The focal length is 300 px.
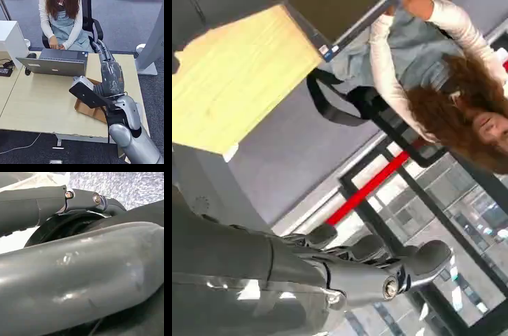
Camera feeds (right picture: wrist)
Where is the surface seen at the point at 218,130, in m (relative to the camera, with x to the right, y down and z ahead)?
(-0.267, -0.083, 0.698)

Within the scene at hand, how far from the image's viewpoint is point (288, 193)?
3.22 m

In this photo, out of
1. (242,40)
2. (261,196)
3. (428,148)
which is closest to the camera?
(242,40)

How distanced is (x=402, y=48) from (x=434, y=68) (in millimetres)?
135

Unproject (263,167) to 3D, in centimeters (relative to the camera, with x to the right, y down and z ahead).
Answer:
(-62.4, -0.3, 256.5)

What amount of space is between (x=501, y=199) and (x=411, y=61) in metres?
2.35

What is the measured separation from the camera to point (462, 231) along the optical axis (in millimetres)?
3077

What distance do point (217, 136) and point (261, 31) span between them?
0.870ft

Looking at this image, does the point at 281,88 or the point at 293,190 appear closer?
the point at 281,88

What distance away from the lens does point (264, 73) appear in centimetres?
65.3

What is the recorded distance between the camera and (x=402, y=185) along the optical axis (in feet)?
11.71

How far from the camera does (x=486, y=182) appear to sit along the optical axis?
2.94 meters

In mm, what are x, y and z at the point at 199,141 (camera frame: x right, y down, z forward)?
(-305, -57, 689)

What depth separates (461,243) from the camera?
10.014ft

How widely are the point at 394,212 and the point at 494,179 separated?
46.06 inches

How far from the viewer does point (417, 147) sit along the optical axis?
1262mm

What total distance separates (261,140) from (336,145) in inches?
36.82

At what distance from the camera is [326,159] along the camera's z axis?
3.15 m

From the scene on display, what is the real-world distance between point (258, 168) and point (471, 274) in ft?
7.76

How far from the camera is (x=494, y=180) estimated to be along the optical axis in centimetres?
289.7

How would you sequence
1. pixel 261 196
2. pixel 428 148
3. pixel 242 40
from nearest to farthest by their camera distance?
pixel 242 40 → pixel 428 148 → pixel 261 196

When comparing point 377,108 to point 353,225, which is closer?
point 377,108

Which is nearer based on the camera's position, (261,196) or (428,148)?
(428,148)
